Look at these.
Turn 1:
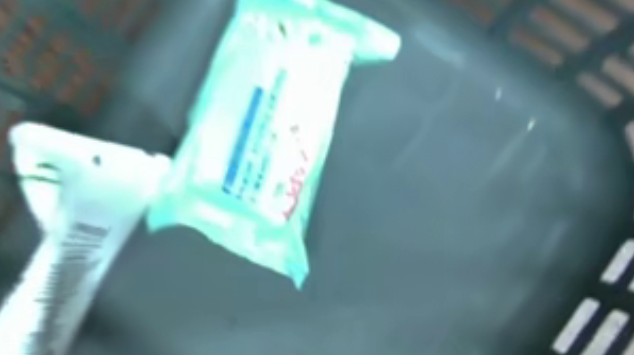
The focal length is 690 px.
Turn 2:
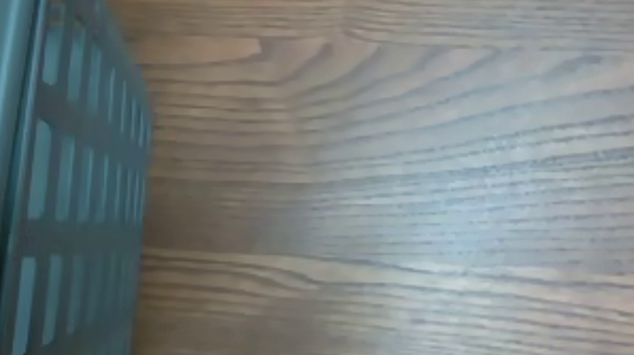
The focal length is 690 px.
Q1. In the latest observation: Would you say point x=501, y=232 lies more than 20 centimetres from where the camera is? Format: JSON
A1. {"estimate": true}

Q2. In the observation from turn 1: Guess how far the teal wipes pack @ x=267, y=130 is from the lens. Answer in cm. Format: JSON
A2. {"estimate_cm": 30.3}

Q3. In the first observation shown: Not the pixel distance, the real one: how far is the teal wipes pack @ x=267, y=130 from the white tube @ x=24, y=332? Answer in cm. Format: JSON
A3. {"estimate_cm": 13.4}

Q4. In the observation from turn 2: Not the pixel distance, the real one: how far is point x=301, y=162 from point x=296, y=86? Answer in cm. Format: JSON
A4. {"estimate_cm": 4.3}

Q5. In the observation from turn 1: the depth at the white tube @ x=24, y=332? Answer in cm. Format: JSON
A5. {"estimate_cm": 27.7}

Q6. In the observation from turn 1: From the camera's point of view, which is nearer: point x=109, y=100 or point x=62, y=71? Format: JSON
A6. {"estimate": "point x=62, y=71"}

